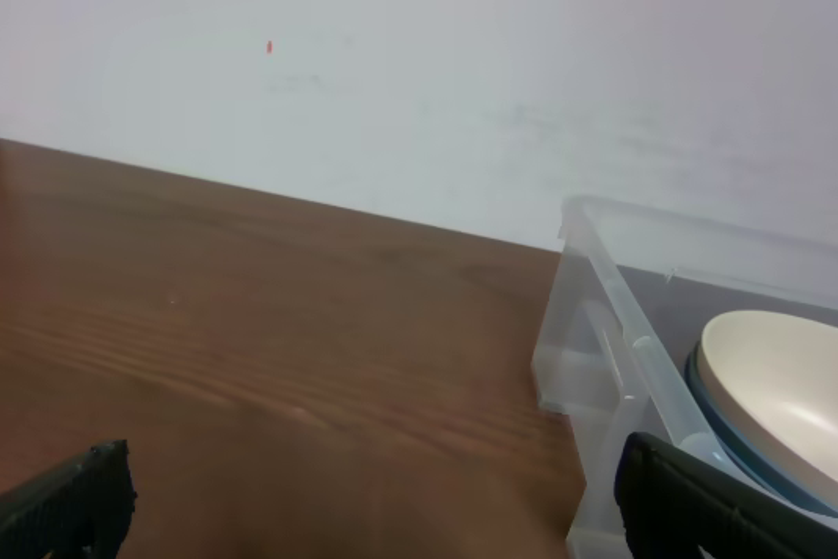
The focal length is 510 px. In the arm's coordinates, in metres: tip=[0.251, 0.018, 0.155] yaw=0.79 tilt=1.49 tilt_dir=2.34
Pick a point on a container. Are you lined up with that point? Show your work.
Container: pixel (663, 269)
Spot straight below the gripper: below the image
Gap right in the image ≈ 0.240 m
Gap up in the image ≈ 0.268 m
Image right, in the arm's axes = (cos(yaw), sin(yaw)) = (cos(0.79), sin(0.79)) = (0.704, 0.710)
Image up, in the arm's axes = (-sin(yaw), cos(yaw)) = (-0.710, 0.704)
Move = gap right × image right + gap up × image up = 0.240 × (0.704, 0.710) + 0.268 × (-0.710, 0.704) = (-0.021, 0.359) m
New position = tip + move = (0.251, 0.018) + (-0.021, 0.359) = (0.230, 0.377) m
Length of the move = √((-0.021)² + 0.359²) = 0.360 m
Lined up (within 0.02 m)? 0.360 ≥ 0.02, so no
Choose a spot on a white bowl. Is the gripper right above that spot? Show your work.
White bowl: pixel (780, 361)
Spot straight below the gripper: below the image
Gap right in the image ≈ 0.292 m
Gap up in the image ≈ 0.192 m
Image right, in the arm's axes = (cos(yaw), sin(yaw)) = (cos(0.79), sin(0.79)) = (0.704, 0.710)
Image up, in the arm's axes = (-sin(yaw), cos(yaw)) = (-0.710, 0.704)
Move = gap right × image right + gap up × image up = 0.292 × (0.704, 0.710) + 0.192 × (-0.710, 0.704) = (0.069, 0.342) m
New position = tip + move = (0.251, 0.018) + (0.069, 0.342) = (0.320, 0.360) m
Length of the move = √(0.069² + 0.342²) = 0.349 m
Lined up (within 0.02 m)? 0.349 ≥ 0.02, so no
